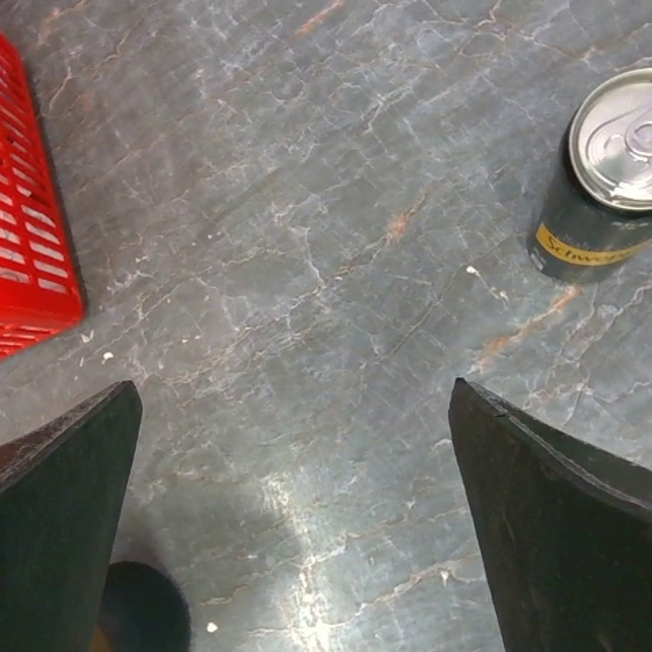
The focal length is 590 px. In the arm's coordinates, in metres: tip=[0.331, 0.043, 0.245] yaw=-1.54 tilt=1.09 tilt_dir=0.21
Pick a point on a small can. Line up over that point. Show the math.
Small can: at (644, 152)
Where the gripper would land: (411, 416)
Gap right in the image ≈ 0.107 m
Gap up in the image ≈ 0.090 m
Image right, in the arm's axes = (cos(yaw), sin(yaw)) = (cos(-1.54), sin(-1.54)) = (0.031, -1.000)
Image up, in the arm's axes = (-sin(yaw), cos(yaw)) = (1.000, 0.031)
Move = gap right * image right + gap up * image up = 0.107 * (0.031, -1.000) + 0.090 * (1.000, 0.031) = (0.093, -0.104) m
Target = tip + move = (0.331, 0.043) + (0.093, -0.104) = (0.424, -0.061) m
Distance to move = sqrt(0.093^2 + (-0.104)^2) = 0.140 m
Already lined up (within 0.02 m)? 0.140 >= 0.02, so no
